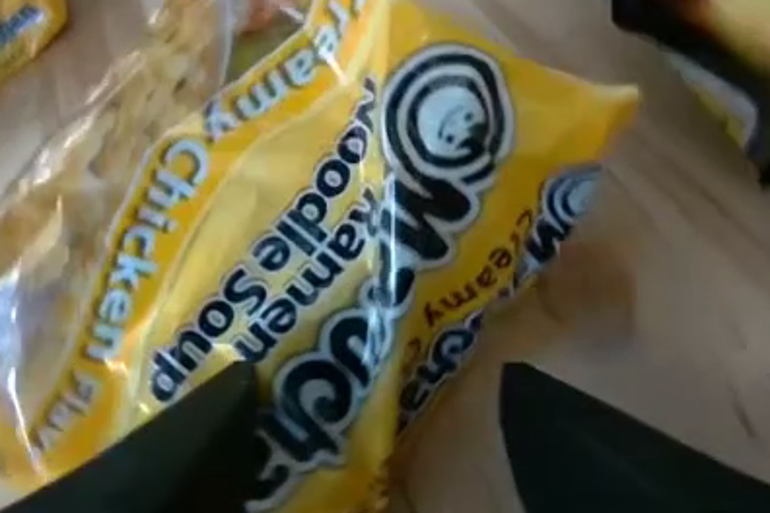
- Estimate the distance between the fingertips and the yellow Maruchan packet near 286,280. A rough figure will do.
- 3 centimetres
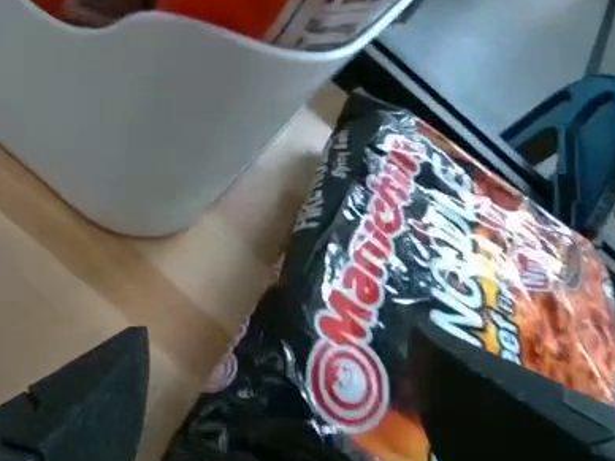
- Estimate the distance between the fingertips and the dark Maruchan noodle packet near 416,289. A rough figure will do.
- 5 centimetres
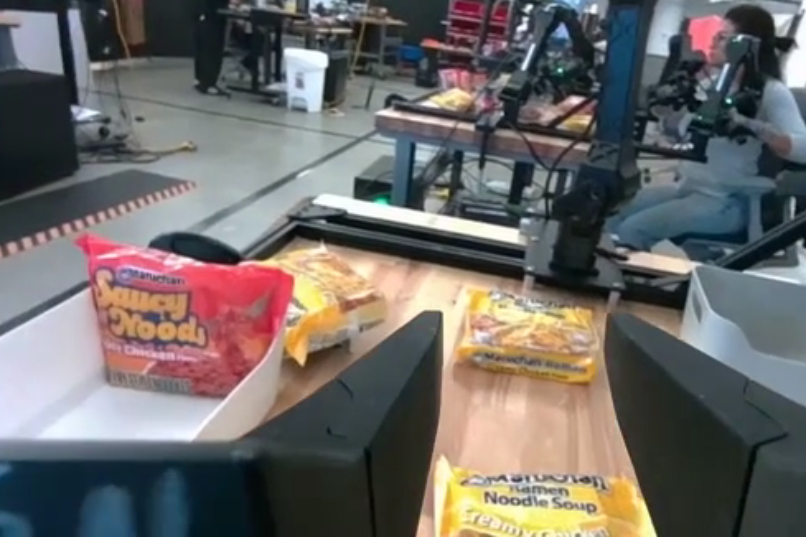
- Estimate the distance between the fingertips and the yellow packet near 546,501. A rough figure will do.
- 26 centimetres
